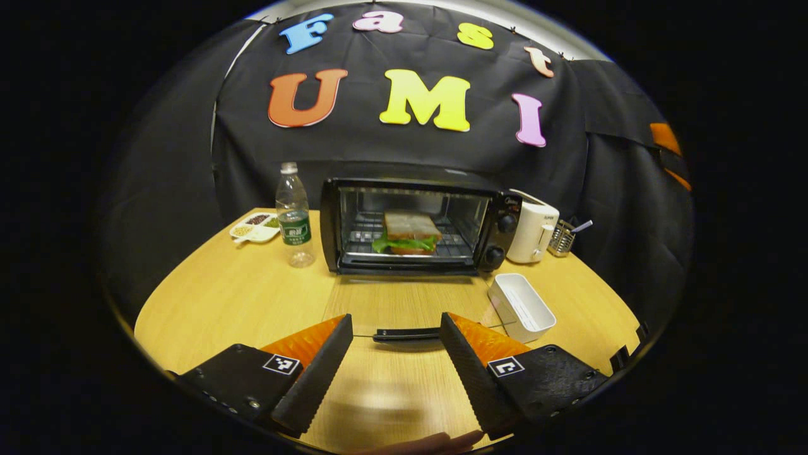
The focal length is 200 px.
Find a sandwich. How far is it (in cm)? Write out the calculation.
Position in the image: (411, 234)
Opposite edges: (383, 231), (441, 235)
Apparent span = √((441 - 383)² + (235 - 231)²) = 58 px
Real span ≈ 10.3 cm
Depth = focal length · real span / apparent span = 200 · 10.3 / 58 = 35.5 cm
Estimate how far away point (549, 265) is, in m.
0.42
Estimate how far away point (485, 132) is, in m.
0.63
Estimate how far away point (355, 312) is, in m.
0.27
